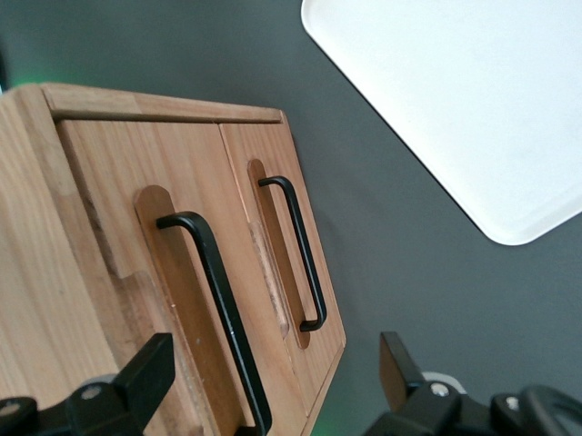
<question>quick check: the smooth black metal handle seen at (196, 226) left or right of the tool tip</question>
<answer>left</answer>
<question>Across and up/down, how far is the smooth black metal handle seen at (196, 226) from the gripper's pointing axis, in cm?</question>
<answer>left 5.0, then up 4.1</answer>
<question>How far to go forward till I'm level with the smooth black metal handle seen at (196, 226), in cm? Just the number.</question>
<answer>6.2</answer>
